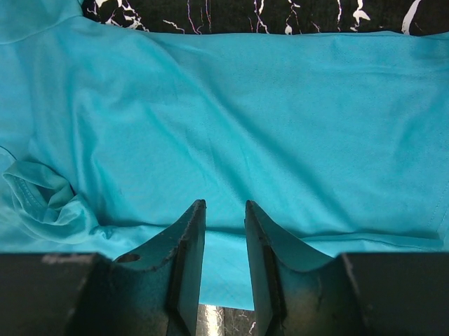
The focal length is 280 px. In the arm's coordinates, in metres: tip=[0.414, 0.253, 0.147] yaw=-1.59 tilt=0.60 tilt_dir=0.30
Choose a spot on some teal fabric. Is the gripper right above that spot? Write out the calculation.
Teal fabric: pixel (128, 125)
Where the gripper would land: (253, 152)
Gap right in the picture: about -0.128 m
Gap up in the picture: about 0.025 m
Picture right, in the arm's axes = (cos(yaw), sin(yaw)) = (cos(-1.59), sin(-1.59)) = (-0.019, -1.000)
Picture up, in the arm's axes = (-sin(yaw), cos(yaw)) = (1.000, -0.019)
Move = gap right * picture right + gap up * picture up = -0.128 * (-0.019, -1.000) + 0.025 * (1.000, -0.019) = (0.027, 0.128) m
New position = tip + move = (0.414, 0.253) + (0.027, 0.128) = (0.441, 0.381) m
Length of the move = sqrt(0.027^2 + 0.128^2) = 0.131 m
Lined up (within 0.02 m)? 0.131 >= 0.02, so no
